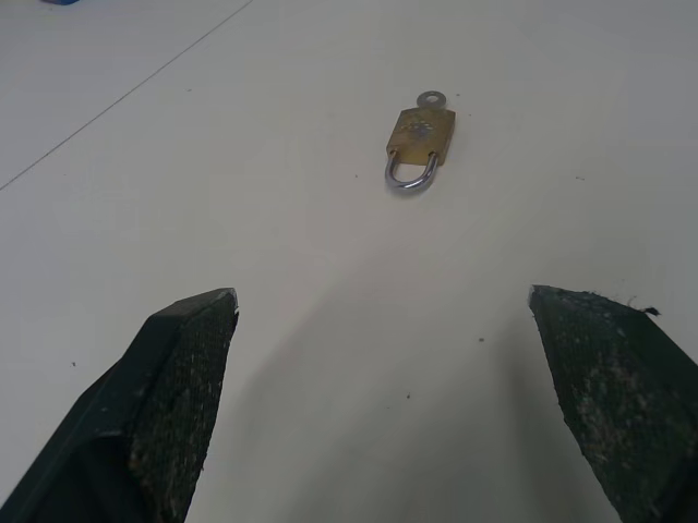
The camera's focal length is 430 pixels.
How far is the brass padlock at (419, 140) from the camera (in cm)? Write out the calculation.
Real span ≈ 2.1 cm
Endpoints: (393, 133), (446, 149)
Apparent span = √((446 − 393)² + (149 − 133)²) = 55 px
Distance from the camera = focal length × real span / apparent span = 430 × 2.1 / 55 = 16.4 cm
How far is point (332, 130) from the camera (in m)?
0.19
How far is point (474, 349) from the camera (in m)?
0.12
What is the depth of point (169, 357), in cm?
6.6
